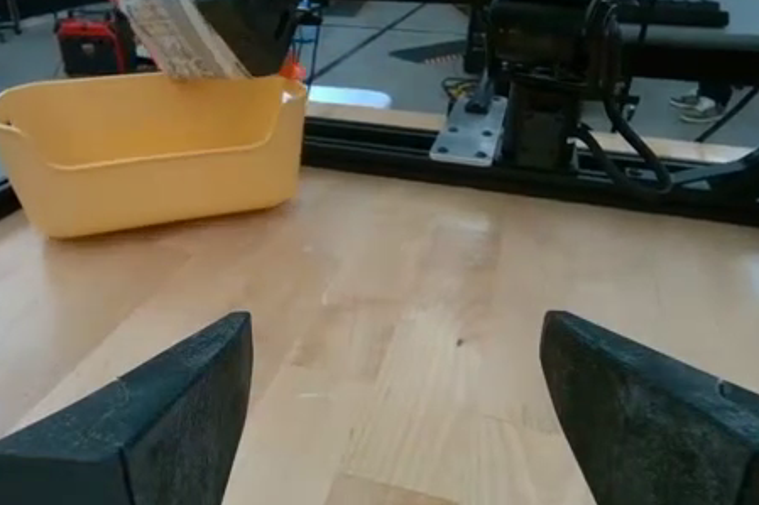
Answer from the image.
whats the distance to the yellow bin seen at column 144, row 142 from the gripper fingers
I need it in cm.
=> It's 38.7 centimetres.
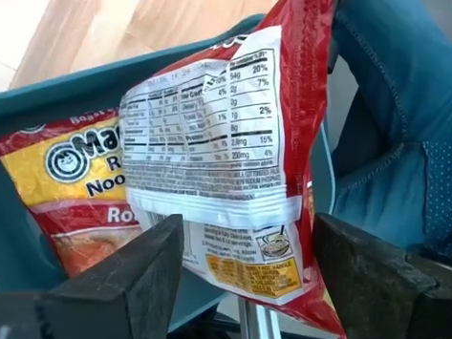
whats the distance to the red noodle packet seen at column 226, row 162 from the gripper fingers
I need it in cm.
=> It's 2.5 centimetres.
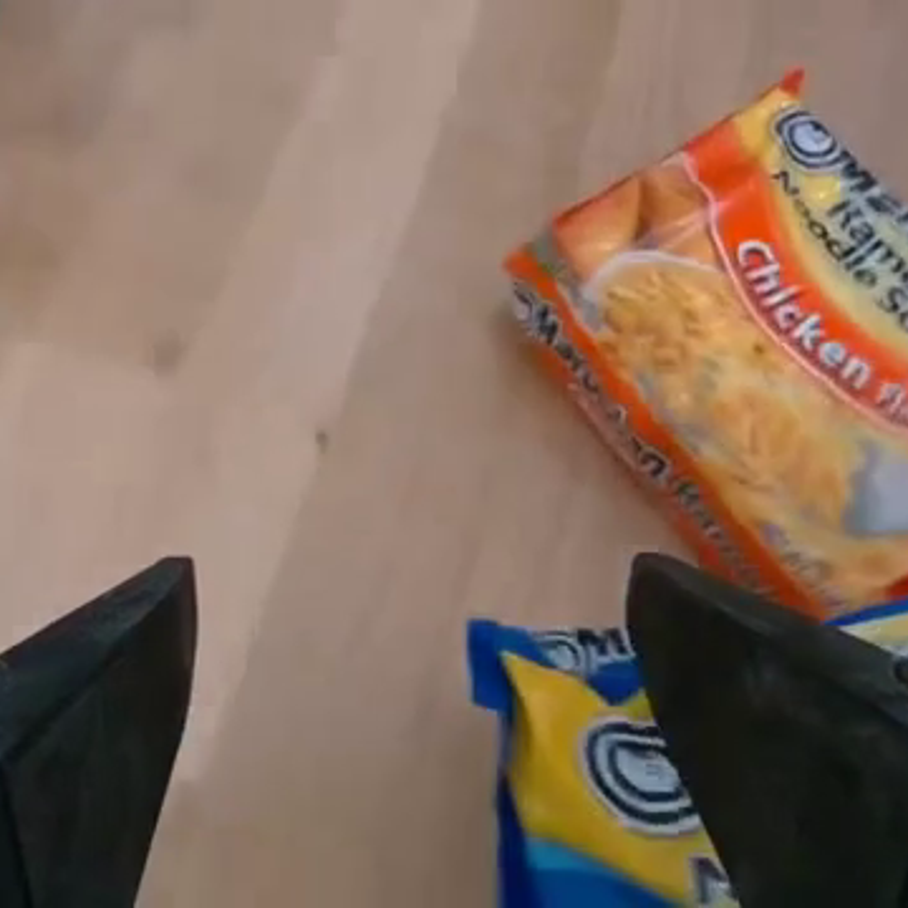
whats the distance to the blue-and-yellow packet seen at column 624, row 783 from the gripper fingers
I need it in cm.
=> It's 5.6 centimetres.
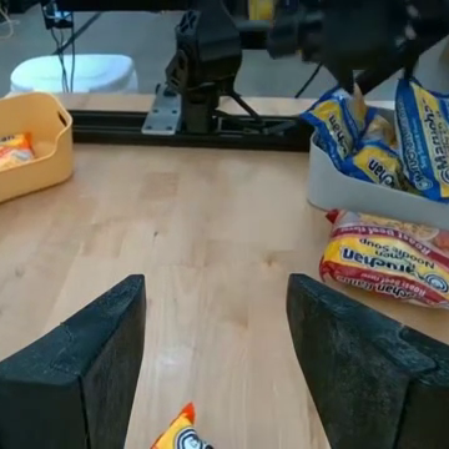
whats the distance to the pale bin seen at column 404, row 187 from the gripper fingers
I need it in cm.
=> It's 39.7 centimetres.
